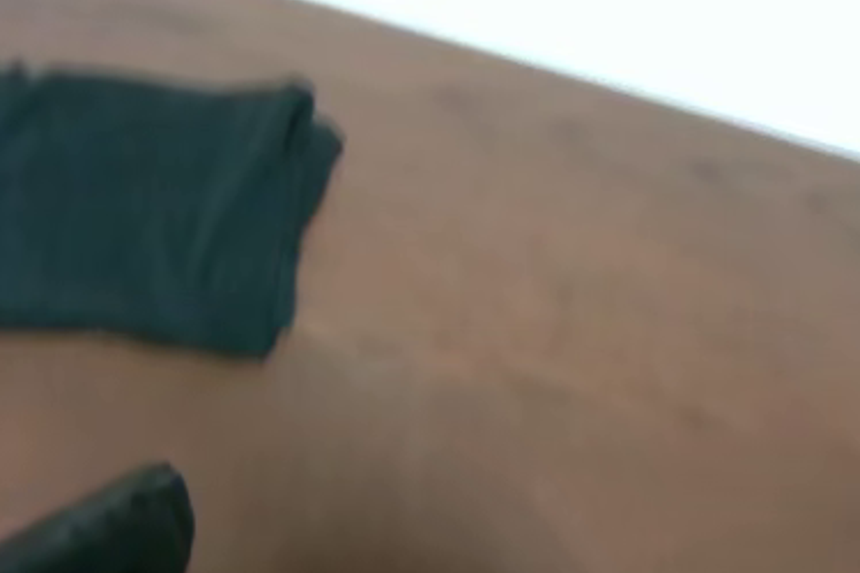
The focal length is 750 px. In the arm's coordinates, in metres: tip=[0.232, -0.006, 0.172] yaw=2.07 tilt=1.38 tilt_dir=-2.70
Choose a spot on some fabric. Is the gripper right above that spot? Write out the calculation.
Fabric: at (111, 196)
Going straight down, the gripper lands: below the image
Gap right in the image ≈ -0.153 m
Gap up in the image ≈ 0.219 m
Image right, in the arm's axes = (cos(yaw), sin(yaw)) = (cos(2.07), sin(2.07)) = (-0.479, 0.878)
Image up, in the arm's axes = (-sin(yaw), cos(yaw)) = (-0.878, -0.479)
Move = gap right × image right + gap up × image up = -0.153 × (-0.479, 0.878) + 0.219 × (-0.878, -0.479) = (-0.119, -0.239) m
Goal = tip + move = (0.232, -0.006) + (-0.119, -0.239) = (0.113, -0.245) m
Distance to move = √((-0.119)² + (-0.239)²) = 0.267 m
Lined up (within 0.02 m)? 0.267 ≥ 0.02, so no
